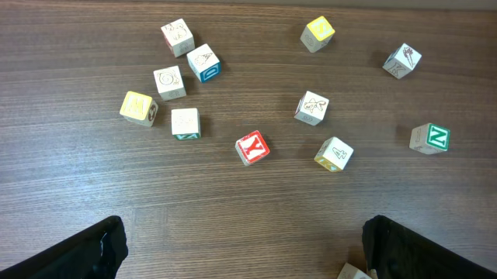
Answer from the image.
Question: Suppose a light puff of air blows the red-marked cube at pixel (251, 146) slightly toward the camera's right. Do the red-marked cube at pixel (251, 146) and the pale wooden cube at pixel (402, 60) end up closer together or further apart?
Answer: Closer together.

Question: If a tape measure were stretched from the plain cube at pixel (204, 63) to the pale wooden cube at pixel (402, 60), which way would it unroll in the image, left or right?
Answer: Right.

